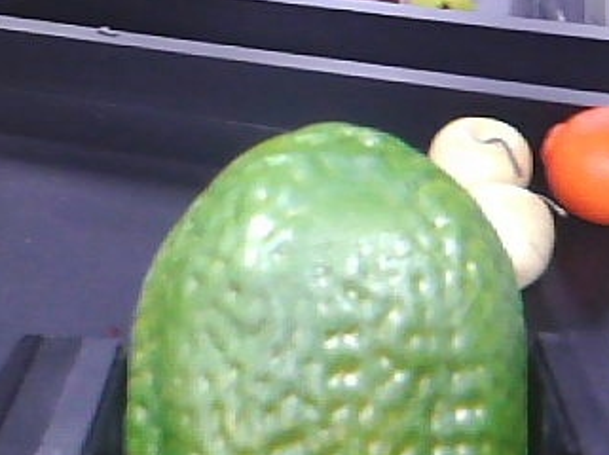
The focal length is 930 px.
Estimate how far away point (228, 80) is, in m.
0.882
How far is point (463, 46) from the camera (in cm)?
92.9
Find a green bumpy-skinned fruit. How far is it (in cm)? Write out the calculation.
Pixel: (325, 404)
Edge pixels: (128, 380), (526, 380)
Size in the image = 526 - 128 = 398 px
True size ~ 4.8 cm
Distance from the camera = focal length * true size / size in the image = 930 * 4.8 / 398 = 11.2 cm
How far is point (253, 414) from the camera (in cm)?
10.4
